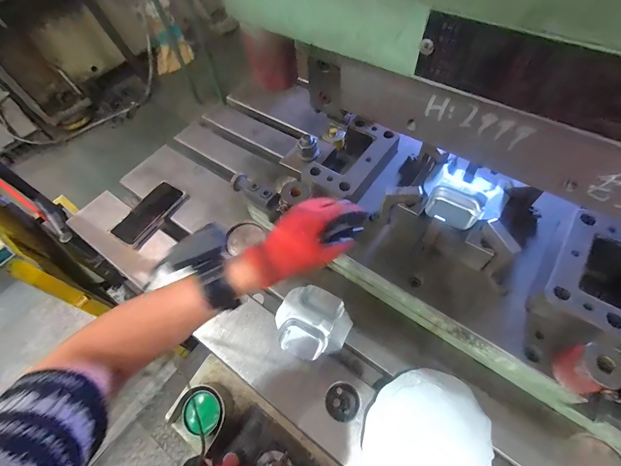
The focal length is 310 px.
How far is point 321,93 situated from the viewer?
0.43 meters

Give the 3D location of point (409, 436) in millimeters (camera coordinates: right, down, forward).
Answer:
(136, 280, 425)

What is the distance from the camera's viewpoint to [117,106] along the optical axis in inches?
93.40

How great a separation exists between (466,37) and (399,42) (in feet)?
0.14

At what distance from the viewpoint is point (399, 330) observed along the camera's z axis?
0.52m

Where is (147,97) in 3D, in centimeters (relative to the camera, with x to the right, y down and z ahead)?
(-128.8, -106.9, 244.0)

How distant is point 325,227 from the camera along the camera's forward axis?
368 millimetres

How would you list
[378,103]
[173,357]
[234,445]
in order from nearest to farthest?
[378,103], [234,445], [173,357]

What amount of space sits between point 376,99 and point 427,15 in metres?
0.11

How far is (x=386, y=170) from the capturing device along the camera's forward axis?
23.38 inches

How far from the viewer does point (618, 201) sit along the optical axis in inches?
8.71

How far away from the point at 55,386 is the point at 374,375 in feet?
1.44

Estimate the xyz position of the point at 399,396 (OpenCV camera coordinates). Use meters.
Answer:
(0.127, 0.235, 0.443)

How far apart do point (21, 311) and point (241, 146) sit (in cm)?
86.9

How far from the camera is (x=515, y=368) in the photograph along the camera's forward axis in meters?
0.43

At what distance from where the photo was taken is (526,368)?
41.7 cm

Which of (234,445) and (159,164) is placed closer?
(234,445)

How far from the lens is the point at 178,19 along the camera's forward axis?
2.17m

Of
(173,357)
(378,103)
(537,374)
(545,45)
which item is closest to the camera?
(545,45)

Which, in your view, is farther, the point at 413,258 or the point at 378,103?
the point at 413,258

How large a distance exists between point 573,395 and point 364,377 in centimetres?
28.2

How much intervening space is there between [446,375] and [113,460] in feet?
4.01

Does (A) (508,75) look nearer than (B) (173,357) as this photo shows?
Yes
